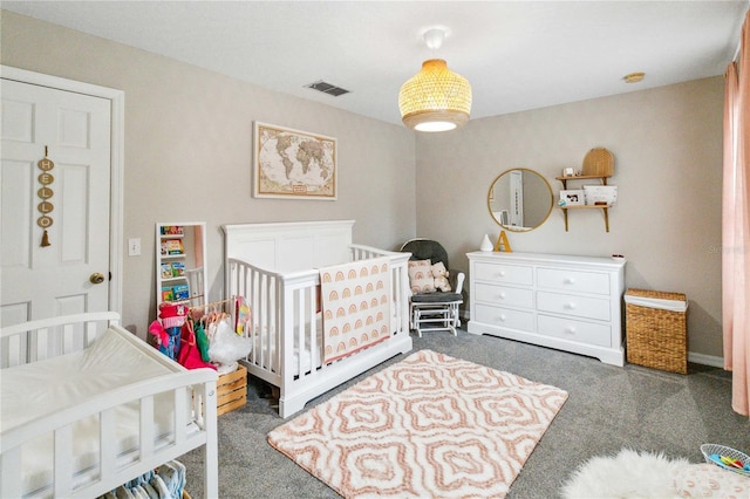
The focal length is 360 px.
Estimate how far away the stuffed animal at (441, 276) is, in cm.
407.4
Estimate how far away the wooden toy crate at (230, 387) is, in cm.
237.9
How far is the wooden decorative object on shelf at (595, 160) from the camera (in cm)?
342.6
